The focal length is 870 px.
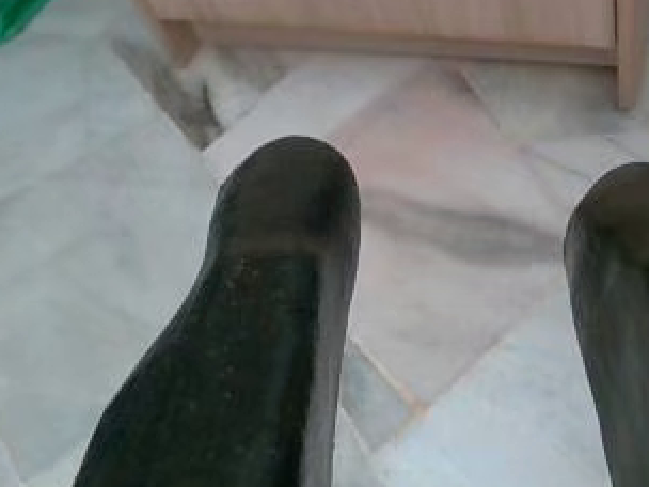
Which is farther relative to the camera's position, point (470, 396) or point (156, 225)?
point (156, 225)

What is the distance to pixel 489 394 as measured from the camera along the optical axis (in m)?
0.770

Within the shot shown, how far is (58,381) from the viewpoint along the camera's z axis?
910 millimetres

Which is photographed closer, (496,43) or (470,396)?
(470,396)

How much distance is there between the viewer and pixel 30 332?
3.127 feet

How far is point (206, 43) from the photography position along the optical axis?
112.4cm

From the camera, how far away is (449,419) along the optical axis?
76.9 centimetres

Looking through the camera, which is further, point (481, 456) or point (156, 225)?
point (156, 225)

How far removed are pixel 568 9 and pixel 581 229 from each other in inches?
29.86

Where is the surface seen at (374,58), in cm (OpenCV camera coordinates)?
(6.0, -22.4, 103.4)

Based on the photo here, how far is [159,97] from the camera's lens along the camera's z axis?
1102 millimetres

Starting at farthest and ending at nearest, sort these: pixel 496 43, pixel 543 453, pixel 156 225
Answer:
1. pixel 156 225
2. pixel 496 43
3. pixel 543 453

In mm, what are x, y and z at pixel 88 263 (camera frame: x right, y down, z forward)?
(-258, 21, 982)

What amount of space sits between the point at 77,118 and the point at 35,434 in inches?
16.53

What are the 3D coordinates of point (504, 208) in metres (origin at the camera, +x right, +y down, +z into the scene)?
(0.183, -0.036, 0.870)

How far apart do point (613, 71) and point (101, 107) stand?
637mm

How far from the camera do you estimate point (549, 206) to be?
0.857m

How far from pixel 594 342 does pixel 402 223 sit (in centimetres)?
79.6

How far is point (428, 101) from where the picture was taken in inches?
38.37

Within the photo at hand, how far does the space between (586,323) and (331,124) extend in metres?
0.902

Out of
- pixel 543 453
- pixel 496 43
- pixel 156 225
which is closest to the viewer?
pixel 543 453

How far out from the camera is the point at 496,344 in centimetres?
79.4

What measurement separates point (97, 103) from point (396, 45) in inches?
16.14
